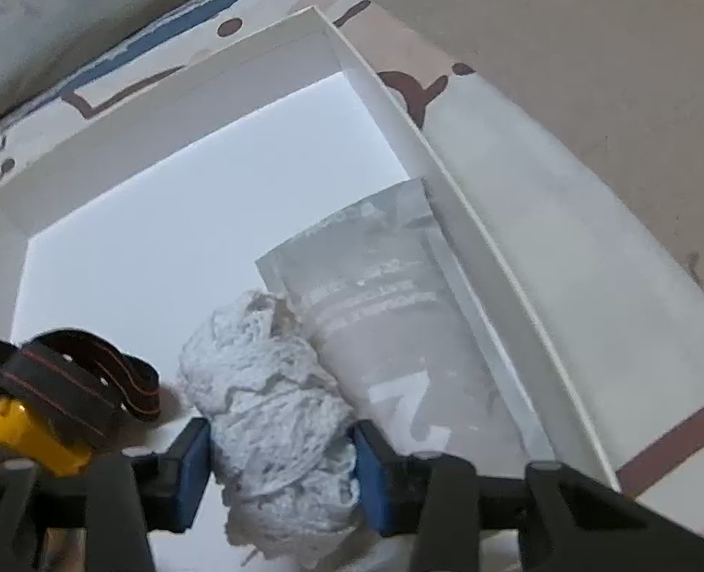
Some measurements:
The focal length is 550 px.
**Question:** depth check: the surface at (391, 559) beyond the surface at (577, 56)?
**Answer:** No.

**Question:** Which of the surface at (171, 36) and the surface at (683, 36) is the camera farther from? Tell me briefly.
**Answer:** the surface at (171, 36)

**Question:** How far away from the viewer does the surface at (479, 11) sit? I need it in mm. Tell me briefly.
**Answer:** Approximately 360 millimetres.

**Question:** depth from camera for the surface at (42, 422)
I need it in mm. Answer in a sentence.
**Answer:** It's 184 millimetres away.

